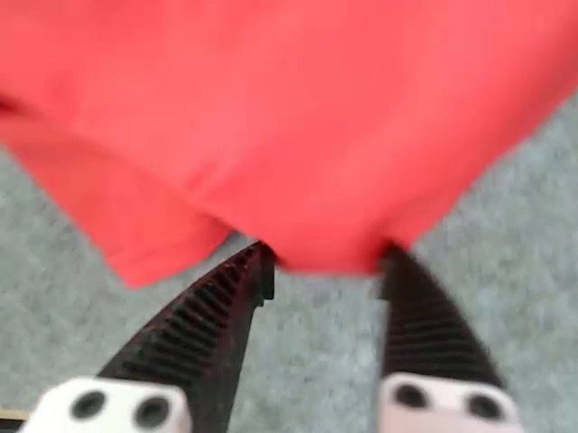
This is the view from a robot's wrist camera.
Measure how far the red shirt seen at (289, 118) and pixel (142, 277) are from each other.
=> 0.096 meters
Can you tell if the red shirt seen at (289, 118) is more than 0.099 meters away from the camera? (yes/no)
=> Yes
is pixel (142, 277) closer than 0.09 meters to the camera
(yes/no)
=> No
Pixel (568, 194) is how far from the camera?
=> 0.158 meters
